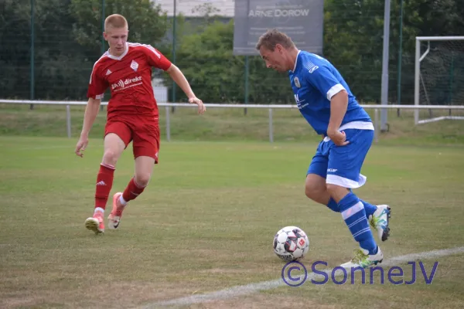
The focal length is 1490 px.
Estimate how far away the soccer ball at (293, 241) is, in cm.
1079.7
